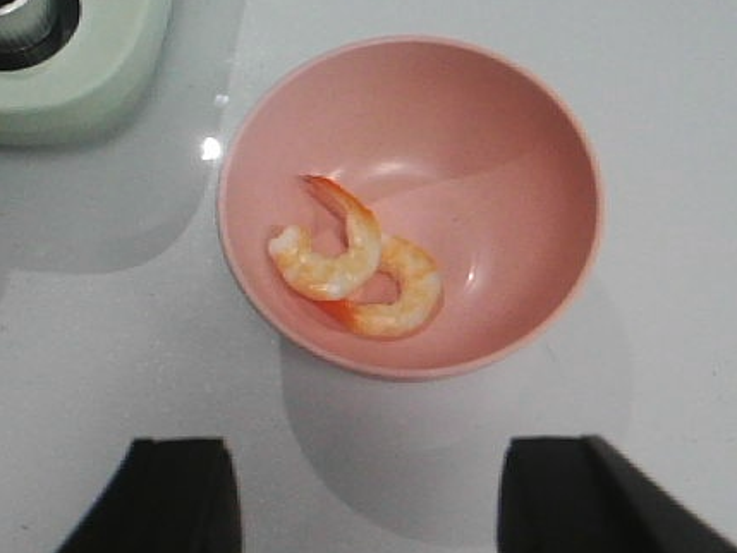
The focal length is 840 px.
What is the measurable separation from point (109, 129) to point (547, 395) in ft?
0.68

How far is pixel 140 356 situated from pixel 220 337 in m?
0.03

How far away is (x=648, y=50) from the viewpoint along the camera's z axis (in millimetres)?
392

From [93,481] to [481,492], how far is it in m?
0.15

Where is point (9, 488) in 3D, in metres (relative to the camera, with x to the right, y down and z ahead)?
(-0.137, 0.081, 0.321)

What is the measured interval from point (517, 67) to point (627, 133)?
0.08 metres

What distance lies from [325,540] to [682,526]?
239 mm

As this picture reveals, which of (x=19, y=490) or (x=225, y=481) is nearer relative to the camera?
(x=225, y=481)

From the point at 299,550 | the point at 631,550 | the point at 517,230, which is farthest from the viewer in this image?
the point at 517,230

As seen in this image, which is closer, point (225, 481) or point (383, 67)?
point (225, 481)

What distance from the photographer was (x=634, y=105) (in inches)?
14.97

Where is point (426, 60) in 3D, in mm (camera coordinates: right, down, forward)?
(22, -83, 326)

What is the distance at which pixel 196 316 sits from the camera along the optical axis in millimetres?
346

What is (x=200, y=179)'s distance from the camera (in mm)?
370

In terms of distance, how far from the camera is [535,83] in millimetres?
316

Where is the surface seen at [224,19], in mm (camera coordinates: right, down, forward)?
(-69, -122, 402)

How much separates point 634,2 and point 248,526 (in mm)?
292

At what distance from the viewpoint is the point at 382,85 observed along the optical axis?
1.089ft

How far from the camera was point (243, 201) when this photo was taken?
0.31 metres

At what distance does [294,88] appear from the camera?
31.9cm

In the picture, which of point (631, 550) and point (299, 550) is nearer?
point (631, 550)

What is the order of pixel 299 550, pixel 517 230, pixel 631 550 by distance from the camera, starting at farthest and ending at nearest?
pixel 517 230, pixel 299 550, pixel 631 550

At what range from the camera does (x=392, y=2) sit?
40.5 centimetres
